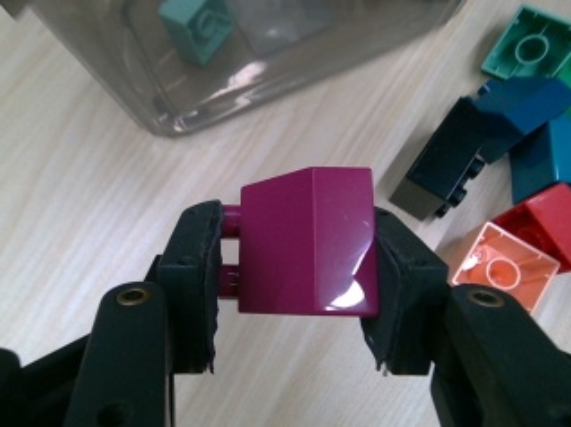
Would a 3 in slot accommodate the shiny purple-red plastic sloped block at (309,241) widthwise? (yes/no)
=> yes
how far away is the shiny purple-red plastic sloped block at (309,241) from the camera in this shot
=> 90 mm.
